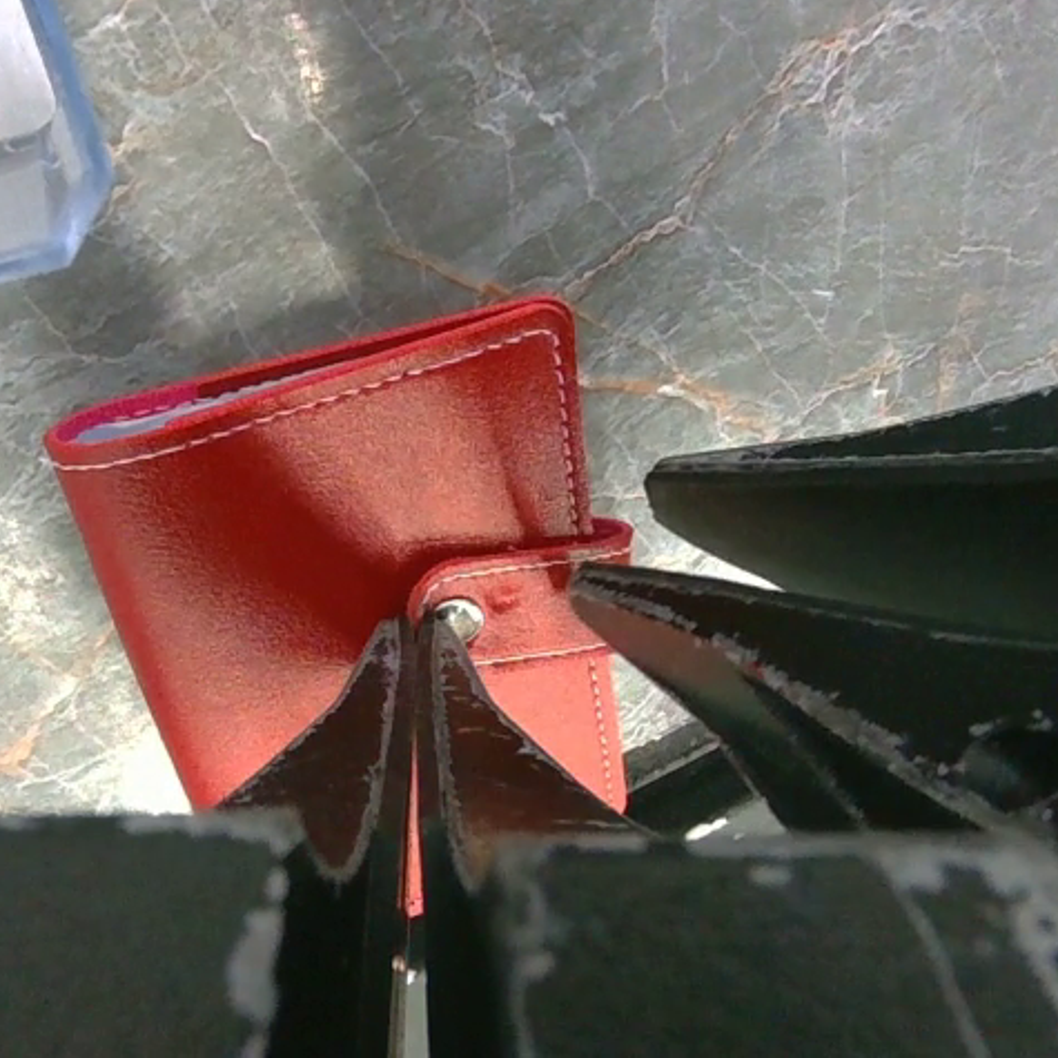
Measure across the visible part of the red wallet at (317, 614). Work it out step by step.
True size ≈ 7.9 cm
Edges: (130, 660), (628, 539)
Size in the image = √((628 - 130)² + (660 - 539)²) = 512 px
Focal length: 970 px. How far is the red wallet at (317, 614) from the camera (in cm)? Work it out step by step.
Depth = focal length · true size / size in the image = 970 · 7.9 / 512 = 15.0 cm
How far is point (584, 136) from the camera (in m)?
0.140
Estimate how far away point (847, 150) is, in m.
0.156
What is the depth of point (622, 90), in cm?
13.9
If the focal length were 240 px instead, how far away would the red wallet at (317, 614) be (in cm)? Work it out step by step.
Depth = focal length · true size / size in the image = 240 · 7.9 / 512 = 3.7 cm
